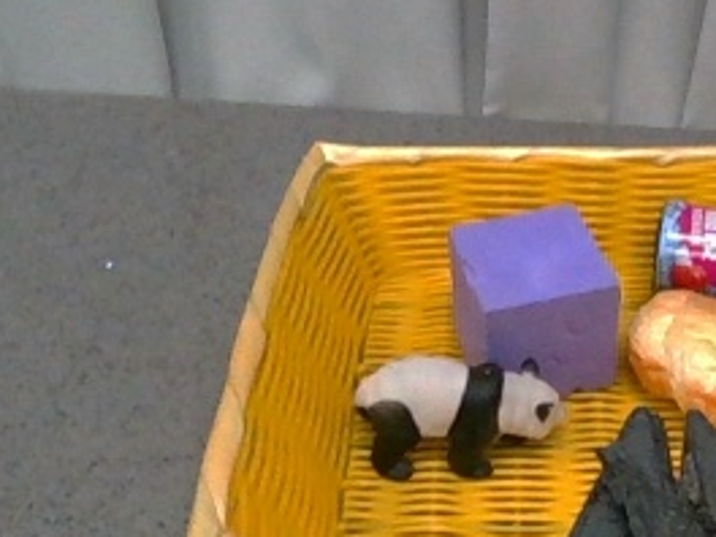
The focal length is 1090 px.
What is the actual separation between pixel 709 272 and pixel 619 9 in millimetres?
215

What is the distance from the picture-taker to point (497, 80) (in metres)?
0.649

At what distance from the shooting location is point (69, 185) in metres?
0.629

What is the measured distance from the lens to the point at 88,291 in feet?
1.810

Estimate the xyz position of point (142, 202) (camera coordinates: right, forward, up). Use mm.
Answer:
(-113, 613, 36)

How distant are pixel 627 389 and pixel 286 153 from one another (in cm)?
27.0

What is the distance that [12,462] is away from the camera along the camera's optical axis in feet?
1.525

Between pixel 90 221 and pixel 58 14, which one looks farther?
pixel 58 14

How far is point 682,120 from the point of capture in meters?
0.650

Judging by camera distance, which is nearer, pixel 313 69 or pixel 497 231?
pixel 497 231

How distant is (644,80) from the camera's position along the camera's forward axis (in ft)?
2.112

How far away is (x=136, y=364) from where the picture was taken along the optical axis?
50.7cm

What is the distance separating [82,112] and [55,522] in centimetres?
32.3

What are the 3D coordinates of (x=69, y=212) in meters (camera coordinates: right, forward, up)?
(-0.149, 0.607, 0.030)

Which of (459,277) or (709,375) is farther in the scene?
(459,277)

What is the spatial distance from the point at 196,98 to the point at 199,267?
18.9 cm

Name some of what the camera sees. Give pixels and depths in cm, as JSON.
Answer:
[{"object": "shallow yellow tray", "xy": [269, 481], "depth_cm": 38.0}]

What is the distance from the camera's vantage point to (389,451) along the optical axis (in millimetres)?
424
